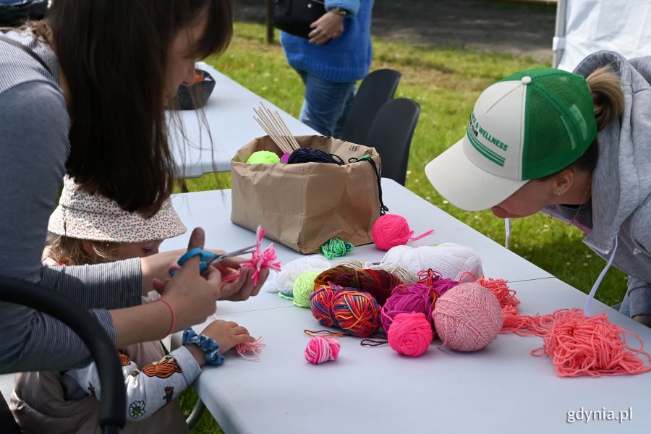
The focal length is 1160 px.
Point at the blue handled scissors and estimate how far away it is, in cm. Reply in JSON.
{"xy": [211, 257], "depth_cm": 163.6}
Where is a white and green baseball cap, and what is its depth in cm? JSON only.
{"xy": [516, 137], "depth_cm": 183.5}
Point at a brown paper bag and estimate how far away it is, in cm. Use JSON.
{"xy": [307, 194], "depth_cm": 207.9}
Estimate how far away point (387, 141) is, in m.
2.84
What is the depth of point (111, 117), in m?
1.53
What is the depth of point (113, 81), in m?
1.50
